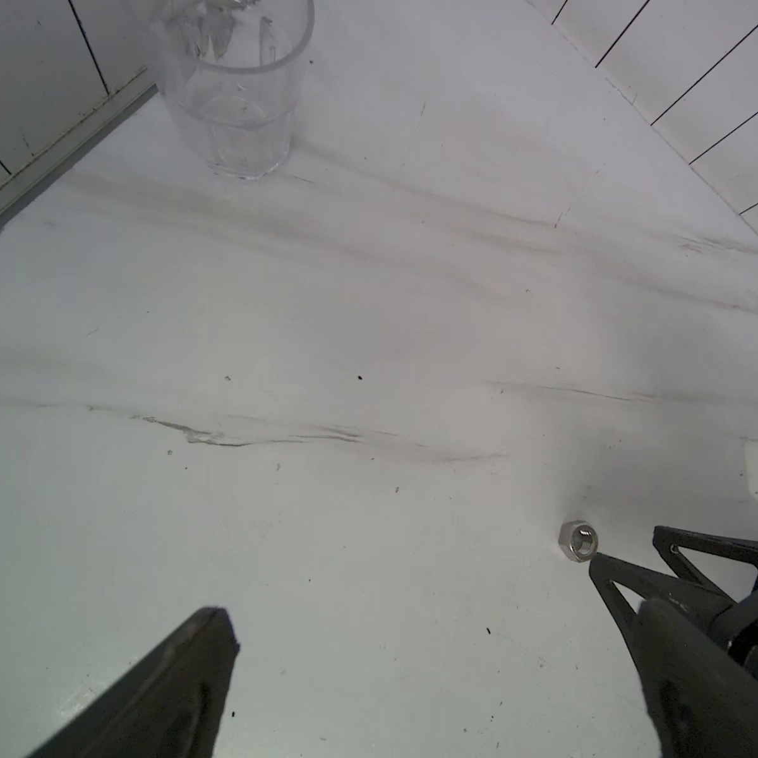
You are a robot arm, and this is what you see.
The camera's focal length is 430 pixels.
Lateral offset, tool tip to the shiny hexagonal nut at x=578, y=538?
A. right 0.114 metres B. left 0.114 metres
A

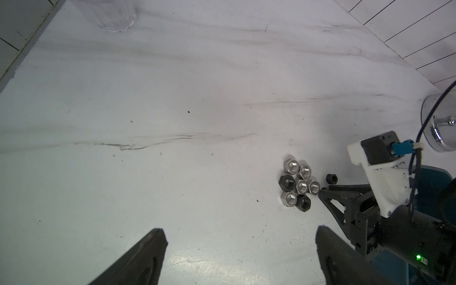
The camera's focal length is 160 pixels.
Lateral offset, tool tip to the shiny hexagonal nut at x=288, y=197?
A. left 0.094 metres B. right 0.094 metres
B

